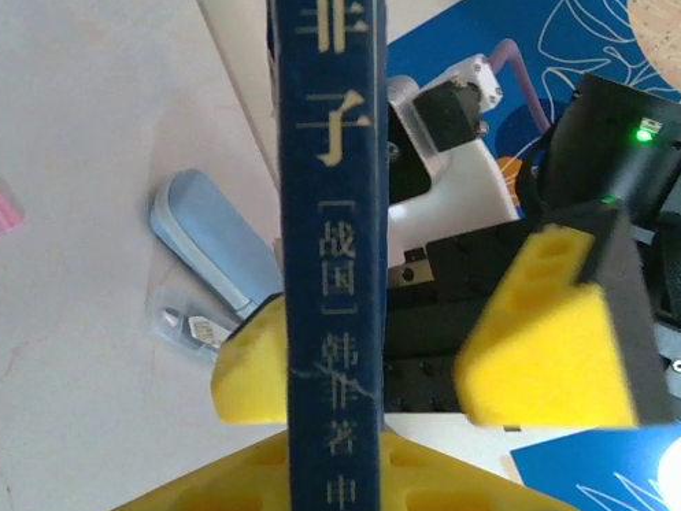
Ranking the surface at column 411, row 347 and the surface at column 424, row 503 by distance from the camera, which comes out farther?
the surface at column 411, row 347
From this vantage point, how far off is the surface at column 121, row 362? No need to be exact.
15 inches
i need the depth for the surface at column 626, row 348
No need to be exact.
5 inches
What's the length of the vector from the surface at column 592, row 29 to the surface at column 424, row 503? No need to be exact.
26 inches
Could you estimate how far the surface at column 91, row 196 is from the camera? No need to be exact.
16 inches
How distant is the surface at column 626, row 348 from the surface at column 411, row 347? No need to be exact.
4 inches
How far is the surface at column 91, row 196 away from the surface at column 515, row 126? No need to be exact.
19 inches
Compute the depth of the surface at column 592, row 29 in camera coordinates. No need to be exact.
24 inches
